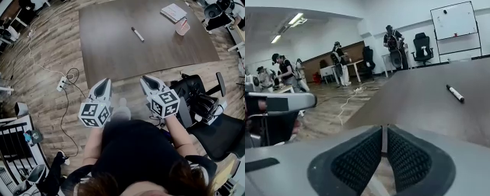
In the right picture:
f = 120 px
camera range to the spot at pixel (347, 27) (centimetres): 406
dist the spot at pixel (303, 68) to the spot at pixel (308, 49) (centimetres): 118
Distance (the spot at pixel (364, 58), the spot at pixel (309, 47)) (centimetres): 365
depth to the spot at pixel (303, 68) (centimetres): 631
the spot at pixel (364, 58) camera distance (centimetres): 401
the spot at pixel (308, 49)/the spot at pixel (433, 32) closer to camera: spot at pixel (433, 32)
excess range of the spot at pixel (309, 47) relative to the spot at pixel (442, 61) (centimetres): 269
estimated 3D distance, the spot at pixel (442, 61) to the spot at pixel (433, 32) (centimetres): 90
